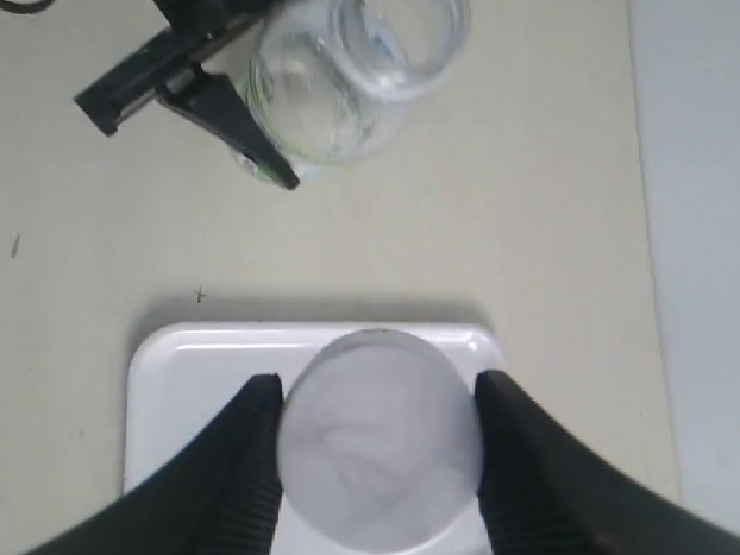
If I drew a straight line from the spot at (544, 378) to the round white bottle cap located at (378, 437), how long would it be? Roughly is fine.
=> approximately 16 inches
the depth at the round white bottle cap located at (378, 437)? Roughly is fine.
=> approximately 4 inches
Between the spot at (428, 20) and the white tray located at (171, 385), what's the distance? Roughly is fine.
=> approximately 13 inches
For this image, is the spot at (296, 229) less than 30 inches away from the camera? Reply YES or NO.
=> YES
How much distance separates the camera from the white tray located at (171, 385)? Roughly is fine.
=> approximately 15 inches
